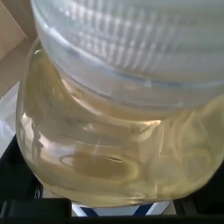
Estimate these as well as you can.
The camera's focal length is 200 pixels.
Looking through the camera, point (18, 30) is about 0.66 m away.
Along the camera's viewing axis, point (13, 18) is 0.63 m out.
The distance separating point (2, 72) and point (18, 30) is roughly 0.16 m.
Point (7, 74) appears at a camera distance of 0.62 m.
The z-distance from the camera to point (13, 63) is 0.64 m.
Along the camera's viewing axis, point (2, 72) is 0.64 m out.
